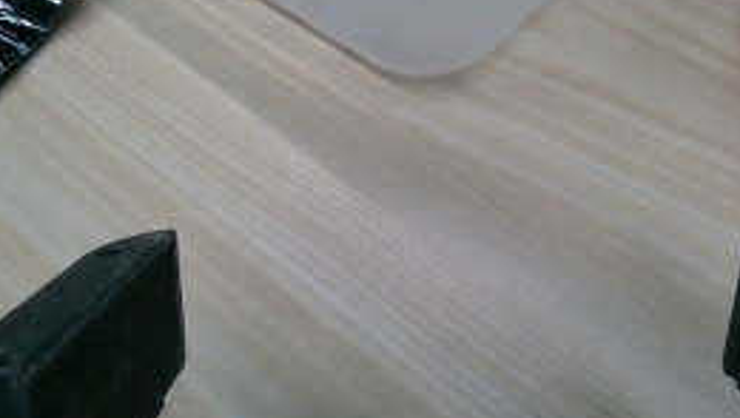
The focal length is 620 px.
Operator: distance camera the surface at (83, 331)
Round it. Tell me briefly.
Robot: That's 7 cm.
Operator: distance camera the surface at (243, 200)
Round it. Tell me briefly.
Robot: That's 15 cm.
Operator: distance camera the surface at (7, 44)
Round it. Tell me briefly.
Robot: That's 17 cm.
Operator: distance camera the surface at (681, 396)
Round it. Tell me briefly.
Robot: That's 12 cm.
